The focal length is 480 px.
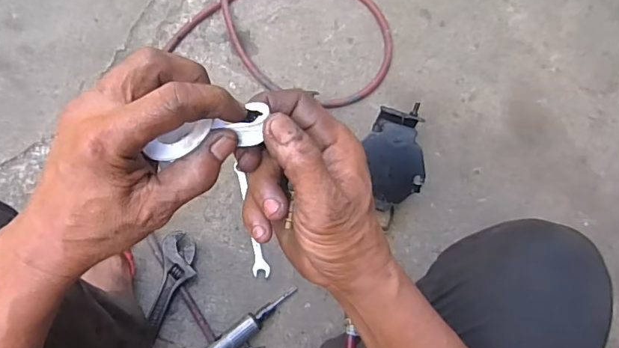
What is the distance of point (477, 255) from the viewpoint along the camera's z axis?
40.9cm

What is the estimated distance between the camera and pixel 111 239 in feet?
0.843

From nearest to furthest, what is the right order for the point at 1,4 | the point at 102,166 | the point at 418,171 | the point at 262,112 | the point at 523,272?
1. the point at 102,166
2. the point at 262,112
3. the point at 523,272
4. the point at 418,171
5. the point at 1,4

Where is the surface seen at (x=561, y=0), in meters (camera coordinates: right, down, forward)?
(0.460, -0.317, 0.929)

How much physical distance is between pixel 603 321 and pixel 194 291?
0.552m

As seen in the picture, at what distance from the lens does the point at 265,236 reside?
0.957 feet

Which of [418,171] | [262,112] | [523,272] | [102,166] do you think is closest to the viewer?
[102,166]

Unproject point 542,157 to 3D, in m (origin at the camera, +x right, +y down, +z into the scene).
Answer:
(0.397, -0.027, 0.853)

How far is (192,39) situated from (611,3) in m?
0.777

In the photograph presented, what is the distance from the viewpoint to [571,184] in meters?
0.842

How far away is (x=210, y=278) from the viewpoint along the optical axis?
0.756 metres

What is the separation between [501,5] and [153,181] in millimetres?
845

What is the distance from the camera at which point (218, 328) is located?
0.738 metres

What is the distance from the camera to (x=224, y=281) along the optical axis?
2.489 feet

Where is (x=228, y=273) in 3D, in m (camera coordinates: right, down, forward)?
(-0.132, 0.162, 0.763)

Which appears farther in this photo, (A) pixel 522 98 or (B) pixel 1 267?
(A) pixel 522 98

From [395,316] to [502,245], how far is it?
141mm

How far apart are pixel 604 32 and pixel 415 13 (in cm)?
35.1

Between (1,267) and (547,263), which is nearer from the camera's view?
(1,267)

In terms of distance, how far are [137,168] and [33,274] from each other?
83 mm

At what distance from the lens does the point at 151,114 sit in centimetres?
23.6

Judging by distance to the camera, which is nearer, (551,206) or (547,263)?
(547,263)

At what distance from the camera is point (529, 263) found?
1.247ft
